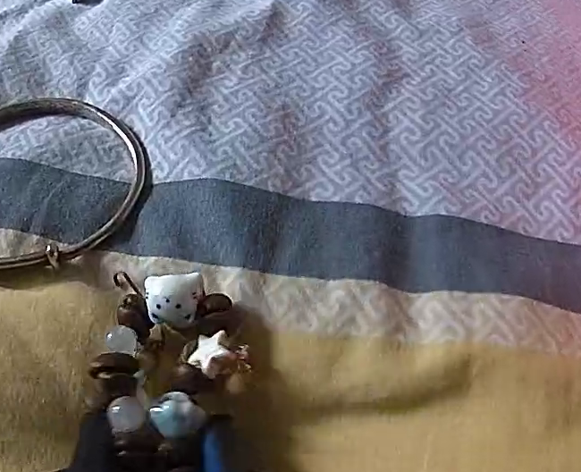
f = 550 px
(1) How far back from the lens is the spot at x=565, y=383, in mm?
Solution: roughly 113 millimetres
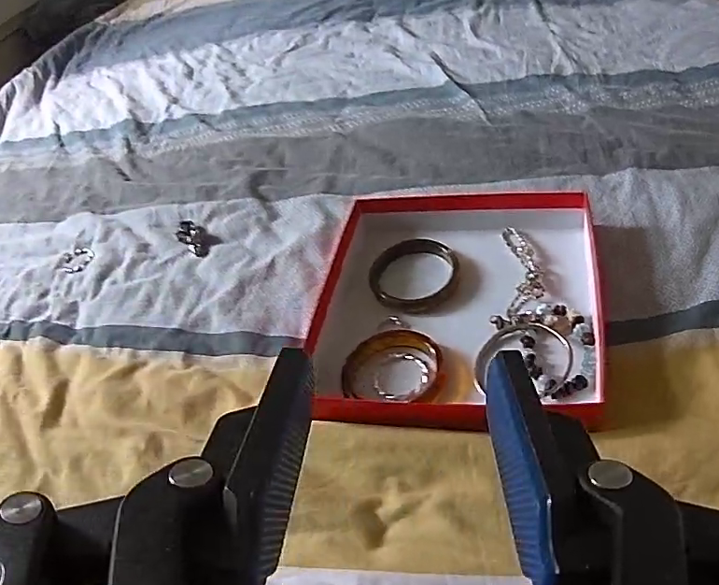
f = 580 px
(2) How far back from the lens is the spot at x=314, y=43, in mm?
Solution: roughly 964 millimetres
